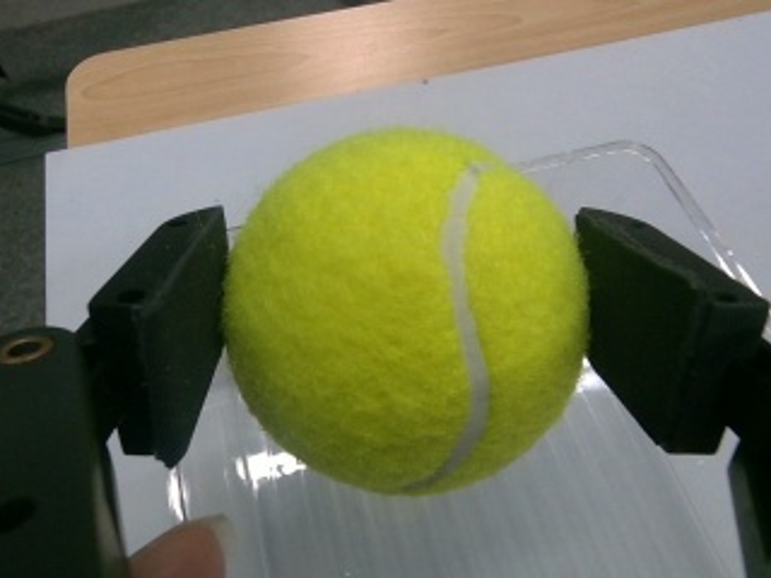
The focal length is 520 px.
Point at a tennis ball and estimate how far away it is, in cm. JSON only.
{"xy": [405, 280], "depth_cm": 8.1}
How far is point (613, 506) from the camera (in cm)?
18.4
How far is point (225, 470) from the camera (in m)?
0.192
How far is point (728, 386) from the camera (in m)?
0.078
